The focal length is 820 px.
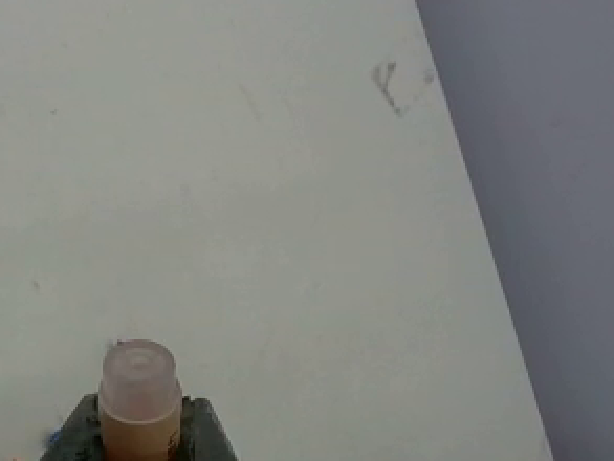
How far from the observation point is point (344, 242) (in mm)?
571

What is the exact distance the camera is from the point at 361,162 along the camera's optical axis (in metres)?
0.61

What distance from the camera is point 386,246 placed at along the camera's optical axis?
0.61 meters

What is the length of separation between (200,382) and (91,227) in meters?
0.10

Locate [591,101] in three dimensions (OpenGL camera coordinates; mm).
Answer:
(236, 107, -724)

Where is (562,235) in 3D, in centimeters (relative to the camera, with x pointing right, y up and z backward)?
(22.1, -0.6, -74.6)

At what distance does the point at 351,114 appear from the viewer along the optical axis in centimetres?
62.1

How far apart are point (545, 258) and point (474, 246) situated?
0.09 metres

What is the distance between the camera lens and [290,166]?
1.799 ft

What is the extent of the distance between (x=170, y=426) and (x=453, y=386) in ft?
1.76

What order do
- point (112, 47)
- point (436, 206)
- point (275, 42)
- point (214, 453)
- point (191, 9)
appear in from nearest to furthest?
point (214, 453) < point (112, 47) < point (191, 9) < point (275, 42) < point (436, 206)

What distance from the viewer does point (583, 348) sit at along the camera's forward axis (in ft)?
2.44

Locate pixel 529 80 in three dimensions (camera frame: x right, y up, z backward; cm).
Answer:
(19.2, 13.0, -75.3)

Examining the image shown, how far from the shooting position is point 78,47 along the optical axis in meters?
0.43

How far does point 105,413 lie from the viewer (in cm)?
11.1

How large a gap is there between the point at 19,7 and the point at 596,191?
1.671 ft

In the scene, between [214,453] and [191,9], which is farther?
[191,9]

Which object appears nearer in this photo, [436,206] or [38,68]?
[38,68]

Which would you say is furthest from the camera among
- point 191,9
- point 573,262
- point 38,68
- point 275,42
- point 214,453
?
point 573,262

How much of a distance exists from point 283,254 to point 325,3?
22.4cm

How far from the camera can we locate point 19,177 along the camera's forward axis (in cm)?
38.2

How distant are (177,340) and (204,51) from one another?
189mm
